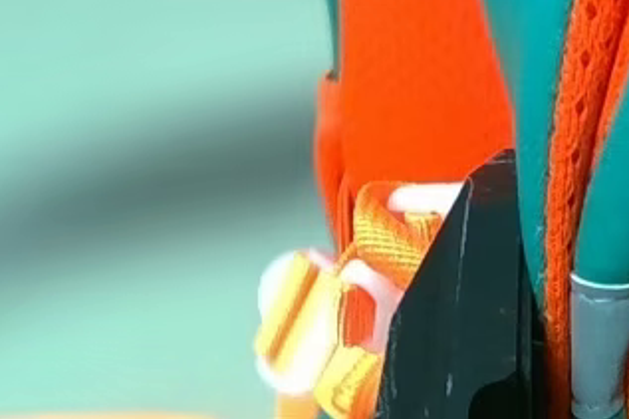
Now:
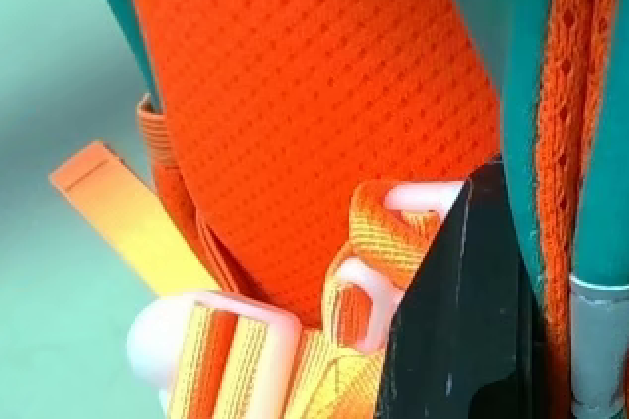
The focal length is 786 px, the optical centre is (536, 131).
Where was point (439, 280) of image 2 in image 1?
on the gripper
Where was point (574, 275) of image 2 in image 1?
moved
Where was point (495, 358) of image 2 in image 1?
on the gripper
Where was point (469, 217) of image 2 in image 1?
on the gripper
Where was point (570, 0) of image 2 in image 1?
moved
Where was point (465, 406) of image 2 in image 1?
on the gripper
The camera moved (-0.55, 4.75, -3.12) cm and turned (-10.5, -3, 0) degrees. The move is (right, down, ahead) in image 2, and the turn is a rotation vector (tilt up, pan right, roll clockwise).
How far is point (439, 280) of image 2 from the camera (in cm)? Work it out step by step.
In image 1: it moves with the camera, so can't triangulate
Depth ≈ 9.1 cm
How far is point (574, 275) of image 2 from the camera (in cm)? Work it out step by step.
In image 1: it moved, so can't triangulate
Depth ≈ 8.9 cm
